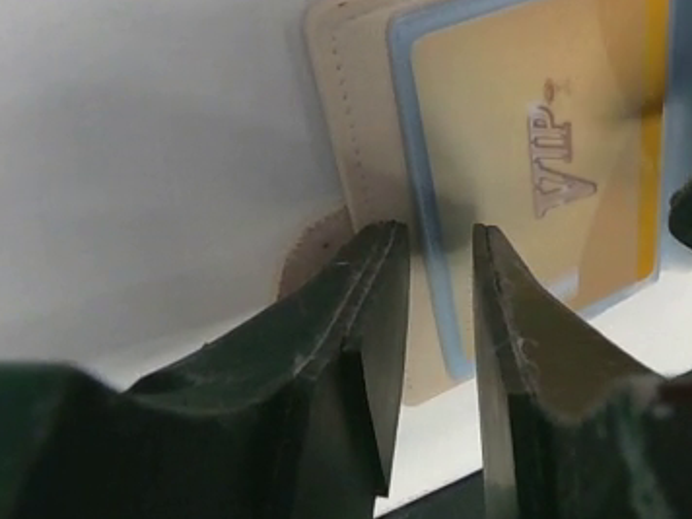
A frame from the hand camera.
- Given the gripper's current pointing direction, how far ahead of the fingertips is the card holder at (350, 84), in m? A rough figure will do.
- 0.01 m.
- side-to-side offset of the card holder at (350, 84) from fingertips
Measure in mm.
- Left 14 mm.
